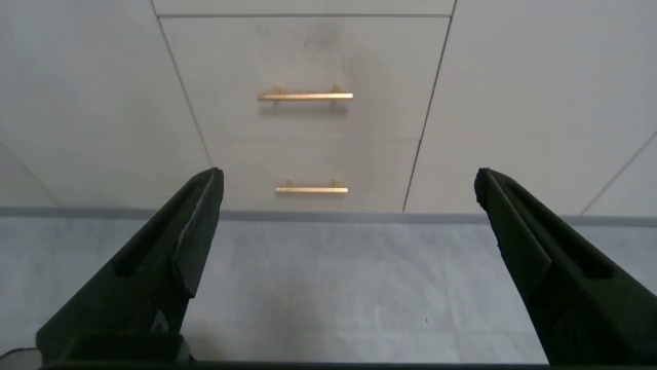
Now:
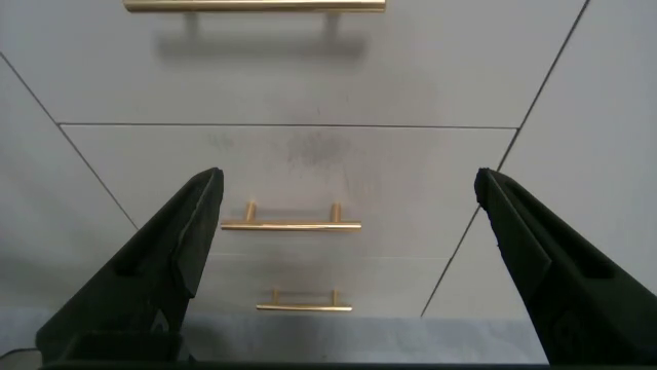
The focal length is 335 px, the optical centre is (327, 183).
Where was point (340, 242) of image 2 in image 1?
[339, 123]
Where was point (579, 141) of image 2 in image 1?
[492, 22]
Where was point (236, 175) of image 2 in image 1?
[270, 51]
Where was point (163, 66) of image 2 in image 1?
out of view
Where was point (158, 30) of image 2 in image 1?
out of view
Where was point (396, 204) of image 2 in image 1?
[378, 82]
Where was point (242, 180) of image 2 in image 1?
[274, 57]
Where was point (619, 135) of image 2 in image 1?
[516, 17]
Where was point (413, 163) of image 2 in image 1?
[387, 42]
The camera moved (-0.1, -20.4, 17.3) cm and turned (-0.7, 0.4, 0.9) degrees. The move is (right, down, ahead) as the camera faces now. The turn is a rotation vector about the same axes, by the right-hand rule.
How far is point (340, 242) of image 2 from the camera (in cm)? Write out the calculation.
Match in image 1: (339, 123)
Lens distortion: small
Corrected for the turn = (339, 123) rotated by (0.7, -0.4, -0.9) degrees = (336, 119)
Disparity in y = 119 - 242 = -123 px
Pixels from centre = 119 - 183 = -64 px
Depth = (focal length * move down - pixels from centre * move ahead) / disparity = (335 * (-20.4) - (-64) * 17.3) / (-123) = (-6834 - (-1107.2)) / (-123) = -5726.8 / (-123) = 46.6 cm
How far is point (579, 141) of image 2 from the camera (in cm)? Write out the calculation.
Match in image 1: (492, 22)
Lens distortion: small
Corrected for the turn = (492, 22) rotated by (0.7, -0.4, -0.9) degrees = (488, 15)
Disparity in y = 15 - 141 = -126 px
Pixels from centre = 15 - 183 = -168 px
Depth = (focal length * move down - pixels from centre * move ahead) / disparity = (335 * (-20.4) - (-168) * 17.3) / (-126) = (-6834 - (-2906.4)) / (-126) = -3927.6 / (-126) = 31.2 cm
